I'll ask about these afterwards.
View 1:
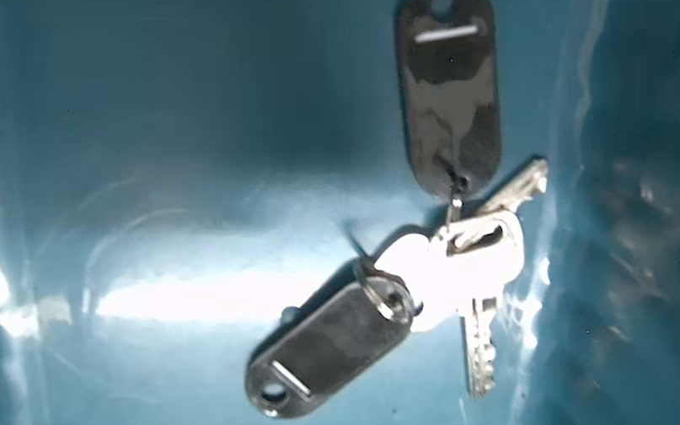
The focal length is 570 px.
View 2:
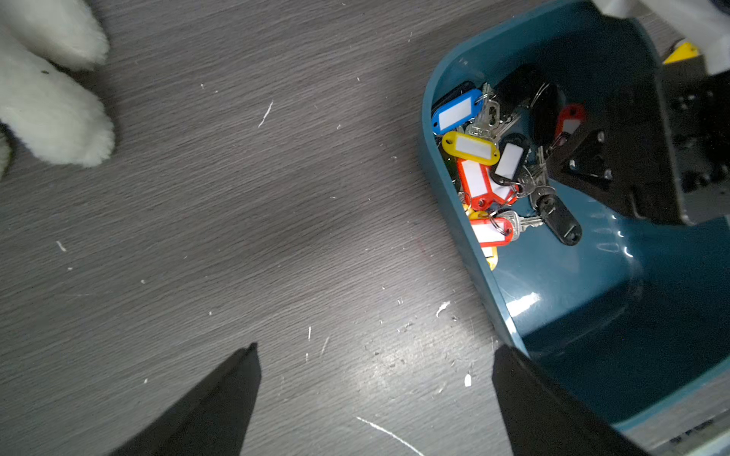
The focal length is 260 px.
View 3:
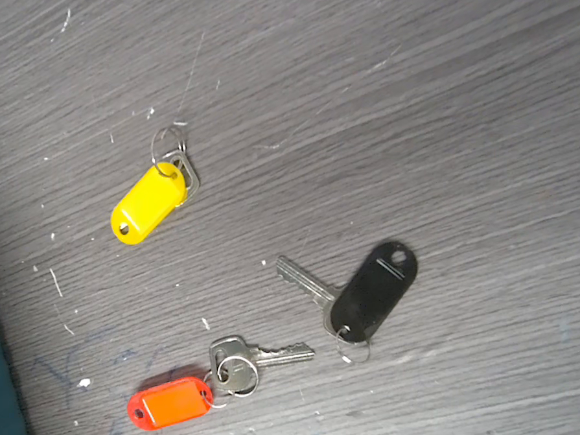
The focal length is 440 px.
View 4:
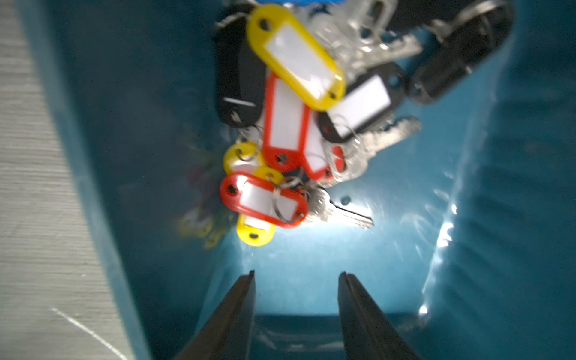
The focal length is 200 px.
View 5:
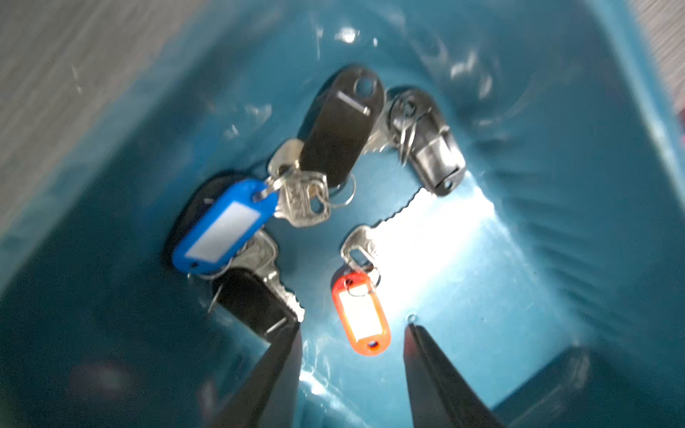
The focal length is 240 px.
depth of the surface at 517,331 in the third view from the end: 19.8 centimeters
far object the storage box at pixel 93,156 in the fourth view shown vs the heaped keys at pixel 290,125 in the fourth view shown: the heaped keys
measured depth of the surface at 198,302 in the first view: 13.8 centimeters
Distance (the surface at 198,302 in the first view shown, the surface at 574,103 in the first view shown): 10.0 centimeters
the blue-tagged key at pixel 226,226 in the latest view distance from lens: 9.4 centimeters
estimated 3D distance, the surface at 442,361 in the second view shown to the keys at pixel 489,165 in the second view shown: 15.9 centimeters
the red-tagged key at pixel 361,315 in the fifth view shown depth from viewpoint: 12.0 centimeters
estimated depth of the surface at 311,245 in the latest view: 11.2 centimeters
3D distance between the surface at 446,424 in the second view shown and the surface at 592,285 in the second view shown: 16.9 centimeters
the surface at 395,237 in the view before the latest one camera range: 12.8 centimeters
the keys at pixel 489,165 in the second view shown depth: 21.2 centimeters
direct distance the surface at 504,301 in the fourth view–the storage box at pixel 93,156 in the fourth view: 17.2 centimeters
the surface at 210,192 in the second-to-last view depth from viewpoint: 9.7 centimeters
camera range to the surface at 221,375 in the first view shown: 14.7 centimeters
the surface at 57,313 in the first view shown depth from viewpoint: 13.4 centimeters
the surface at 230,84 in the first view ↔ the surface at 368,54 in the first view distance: 3.0 centimeters
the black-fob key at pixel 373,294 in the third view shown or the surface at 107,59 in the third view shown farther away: the surface at 107,59 in the third view shown
